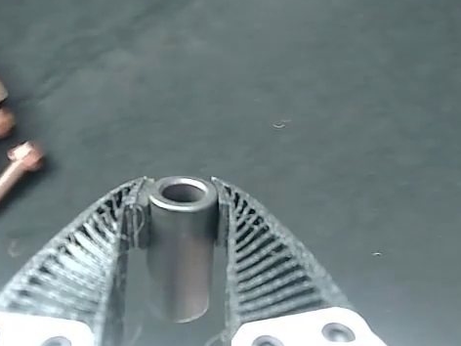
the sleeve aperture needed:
2 cm
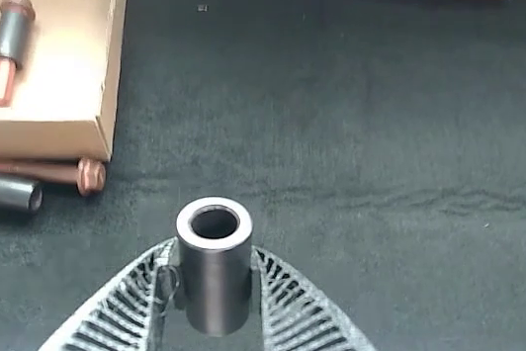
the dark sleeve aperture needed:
2 cm
